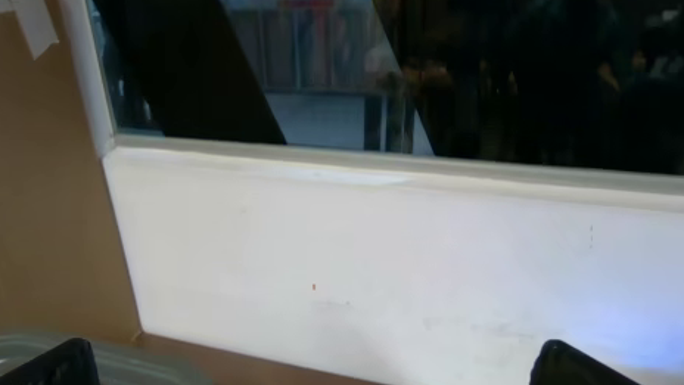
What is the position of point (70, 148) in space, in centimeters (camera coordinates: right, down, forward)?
(-39.8, -6.5, 67.3)

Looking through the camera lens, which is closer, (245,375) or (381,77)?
(381,77)

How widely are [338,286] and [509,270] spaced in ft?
0.798

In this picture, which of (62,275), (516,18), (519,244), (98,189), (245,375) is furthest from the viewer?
(245,375)

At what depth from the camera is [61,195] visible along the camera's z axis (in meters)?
0.662

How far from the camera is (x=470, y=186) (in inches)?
24.28

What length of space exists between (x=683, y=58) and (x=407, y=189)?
1.101 feet

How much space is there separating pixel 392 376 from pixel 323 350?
0.118m

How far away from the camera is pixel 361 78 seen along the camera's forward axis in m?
0.645

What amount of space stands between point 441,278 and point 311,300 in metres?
0.205

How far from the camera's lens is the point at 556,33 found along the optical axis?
1.870 ft

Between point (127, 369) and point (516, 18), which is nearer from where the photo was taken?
point (127, 369)

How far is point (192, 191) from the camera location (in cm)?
72.5

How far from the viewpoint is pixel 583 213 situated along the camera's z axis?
23.37 inches

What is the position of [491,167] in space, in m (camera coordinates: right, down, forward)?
(0.193, -0.032, 0.636)

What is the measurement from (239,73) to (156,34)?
0.139 meters

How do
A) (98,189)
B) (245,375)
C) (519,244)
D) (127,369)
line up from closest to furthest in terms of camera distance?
1. (127,369)
2. (519,244)
3. (98,189)
4. (245,375)

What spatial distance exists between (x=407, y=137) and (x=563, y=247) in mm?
240

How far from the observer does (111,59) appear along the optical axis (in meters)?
0.721

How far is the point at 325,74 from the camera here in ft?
2.147

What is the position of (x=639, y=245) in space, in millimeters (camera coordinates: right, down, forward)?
(354, 64, 592)

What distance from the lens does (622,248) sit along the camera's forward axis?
599 millimetres

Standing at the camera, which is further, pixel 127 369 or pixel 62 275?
pixel 62 275
